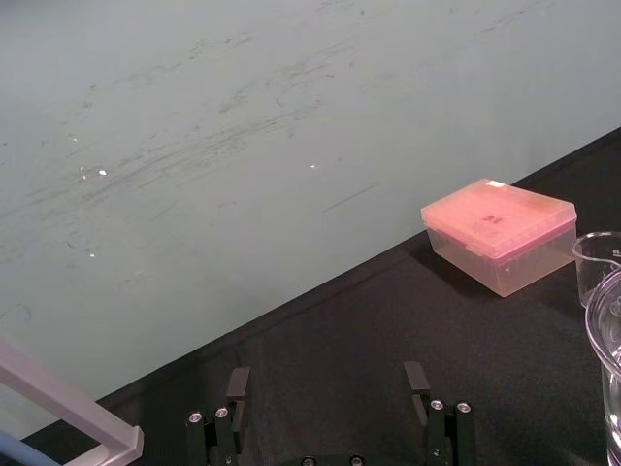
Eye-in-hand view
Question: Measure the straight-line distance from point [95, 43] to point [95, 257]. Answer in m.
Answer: roughly 0.323 m

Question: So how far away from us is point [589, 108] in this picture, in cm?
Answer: roughly 76.5 cm

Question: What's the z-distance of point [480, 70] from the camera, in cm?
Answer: roughly 68.4 cm

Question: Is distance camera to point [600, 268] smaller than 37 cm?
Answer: yes

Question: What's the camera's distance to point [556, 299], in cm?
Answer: roughly 29.0 cm

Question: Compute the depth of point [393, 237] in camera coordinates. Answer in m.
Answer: roughly 0.745 m

